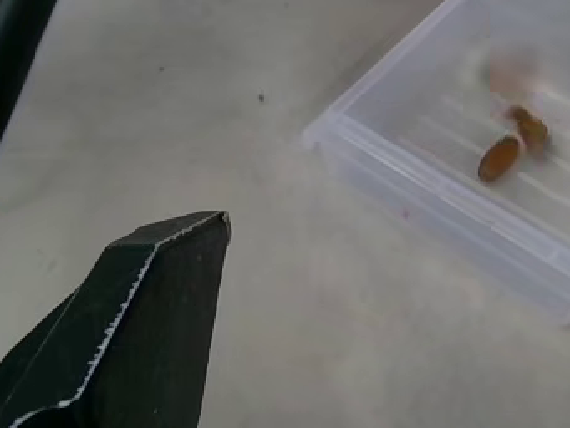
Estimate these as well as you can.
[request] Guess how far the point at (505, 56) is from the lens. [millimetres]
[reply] 238 millimetres
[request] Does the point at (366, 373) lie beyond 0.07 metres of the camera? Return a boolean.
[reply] true
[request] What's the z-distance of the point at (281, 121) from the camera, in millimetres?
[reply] 236 millimetres
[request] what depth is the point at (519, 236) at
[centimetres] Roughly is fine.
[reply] 17 centimetres
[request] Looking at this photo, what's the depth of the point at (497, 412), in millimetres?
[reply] 174 millimetres
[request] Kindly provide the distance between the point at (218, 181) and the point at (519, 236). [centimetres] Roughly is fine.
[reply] 10 centimetres
